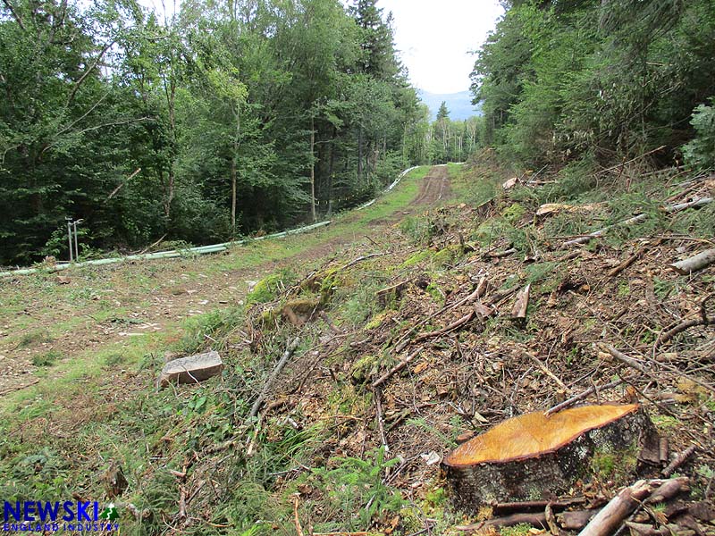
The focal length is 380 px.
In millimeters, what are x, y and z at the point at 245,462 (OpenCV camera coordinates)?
(-864, 1497, 2961)

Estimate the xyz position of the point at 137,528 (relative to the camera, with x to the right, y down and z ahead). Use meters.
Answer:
(-1.58, 1.86, 2.75)

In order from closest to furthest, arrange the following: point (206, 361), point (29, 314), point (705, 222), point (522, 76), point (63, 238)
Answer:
1. point (705, 222)
2. point (206, 361)
3. point (29, 314)
4. point (63, 238)
5. point (522, 76)

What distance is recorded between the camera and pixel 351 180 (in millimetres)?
25109

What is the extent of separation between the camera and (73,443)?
3895 mm

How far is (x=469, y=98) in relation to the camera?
34344mm

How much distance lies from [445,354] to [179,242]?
12509mm

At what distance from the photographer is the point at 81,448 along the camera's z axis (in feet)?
12.7

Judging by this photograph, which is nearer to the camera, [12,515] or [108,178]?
[12,515]

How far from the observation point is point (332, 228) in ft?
57.5

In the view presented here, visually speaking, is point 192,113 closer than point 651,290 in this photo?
No

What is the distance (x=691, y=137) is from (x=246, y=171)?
13.6m

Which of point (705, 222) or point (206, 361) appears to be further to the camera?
point (206, 361)

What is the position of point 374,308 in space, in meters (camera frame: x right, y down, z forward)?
(0.20, 0.49, 4.61)

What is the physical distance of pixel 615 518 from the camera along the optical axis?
1478 mm

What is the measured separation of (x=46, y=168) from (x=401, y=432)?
13.1 meters

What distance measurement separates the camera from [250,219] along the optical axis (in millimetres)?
18062

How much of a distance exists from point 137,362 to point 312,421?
3.77 m

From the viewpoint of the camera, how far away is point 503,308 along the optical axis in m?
3.48

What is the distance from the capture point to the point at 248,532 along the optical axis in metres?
2.26

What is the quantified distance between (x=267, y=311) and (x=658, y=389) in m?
4.78

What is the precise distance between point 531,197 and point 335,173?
63.5ft

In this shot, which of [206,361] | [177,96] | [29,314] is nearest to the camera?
[206,361]
